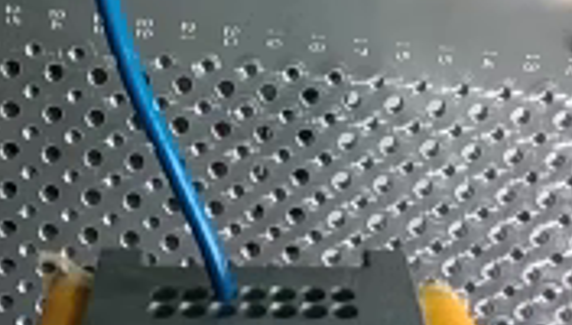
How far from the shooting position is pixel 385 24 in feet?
1.473

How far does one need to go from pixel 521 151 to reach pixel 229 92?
0.466 ft

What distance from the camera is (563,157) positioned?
1.553 ft

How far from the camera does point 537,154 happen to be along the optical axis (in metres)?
0.472

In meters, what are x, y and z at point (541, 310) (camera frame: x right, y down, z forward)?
(0.128, 0.074, 0.497)

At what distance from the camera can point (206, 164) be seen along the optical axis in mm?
465

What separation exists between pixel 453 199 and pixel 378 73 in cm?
7.4

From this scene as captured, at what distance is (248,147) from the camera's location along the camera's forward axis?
1.522ft

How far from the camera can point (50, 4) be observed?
43.8 centimetres

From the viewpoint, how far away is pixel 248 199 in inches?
18.59

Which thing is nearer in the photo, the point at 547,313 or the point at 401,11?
the point at 401,11

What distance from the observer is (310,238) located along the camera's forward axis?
48.4 centimetres

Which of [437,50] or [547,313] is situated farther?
[547,313]

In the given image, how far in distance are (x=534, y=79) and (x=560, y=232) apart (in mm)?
79

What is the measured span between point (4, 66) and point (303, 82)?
0.455 ft

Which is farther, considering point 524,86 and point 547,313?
point 547,313

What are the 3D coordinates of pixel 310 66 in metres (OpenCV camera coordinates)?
(0.011, -0.044, 0.453)

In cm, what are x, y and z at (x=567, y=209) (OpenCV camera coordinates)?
(13.6, 2.3, 48.1)

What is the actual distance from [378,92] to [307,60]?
3.7 centimetres

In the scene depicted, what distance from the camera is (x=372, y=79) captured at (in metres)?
0.460

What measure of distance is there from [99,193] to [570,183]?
227 millimetres
